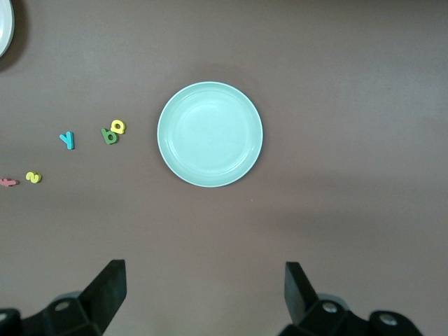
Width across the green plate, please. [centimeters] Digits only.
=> 19.6
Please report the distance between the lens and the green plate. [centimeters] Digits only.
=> 52.2
